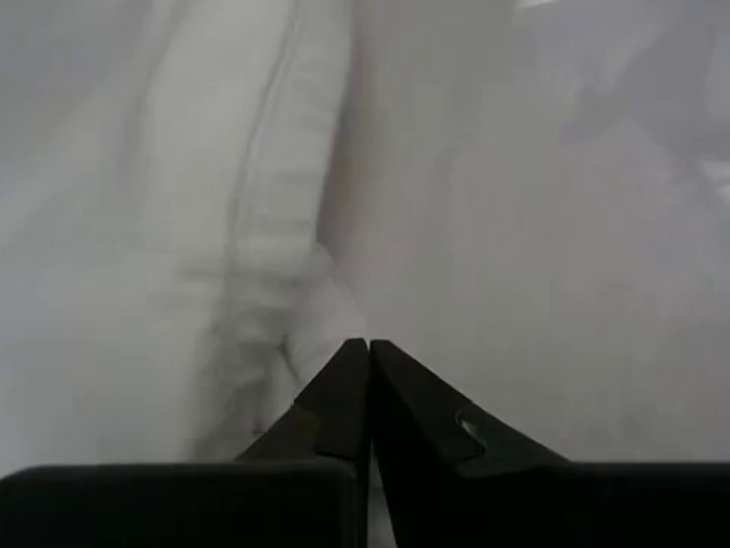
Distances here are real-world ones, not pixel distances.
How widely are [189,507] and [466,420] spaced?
4.4 cm

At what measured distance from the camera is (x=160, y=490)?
0.111 feet

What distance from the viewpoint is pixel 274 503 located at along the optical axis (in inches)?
1.37

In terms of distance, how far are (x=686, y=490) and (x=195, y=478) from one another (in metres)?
0.035

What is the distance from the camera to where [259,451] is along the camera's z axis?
0.196 feet

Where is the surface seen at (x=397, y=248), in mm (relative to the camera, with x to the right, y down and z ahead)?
(10, -8, 156)

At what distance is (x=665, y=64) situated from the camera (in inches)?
7.10

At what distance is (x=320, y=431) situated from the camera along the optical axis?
0.065m

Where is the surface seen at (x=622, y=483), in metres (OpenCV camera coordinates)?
(0.018, 0.015, 0.036)

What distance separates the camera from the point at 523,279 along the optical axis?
155 millimetres

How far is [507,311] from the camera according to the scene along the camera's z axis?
0.150 meters

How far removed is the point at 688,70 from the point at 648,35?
1.8 centimetres

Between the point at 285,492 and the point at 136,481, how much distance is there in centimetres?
1.1

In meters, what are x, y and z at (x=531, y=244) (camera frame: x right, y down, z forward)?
(0.051, -0.009, 0.159)

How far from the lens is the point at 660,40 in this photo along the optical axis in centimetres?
18.2

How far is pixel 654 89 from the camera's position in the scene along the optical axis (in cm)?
17.9

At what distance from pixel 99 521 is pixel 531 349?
13.1 cm
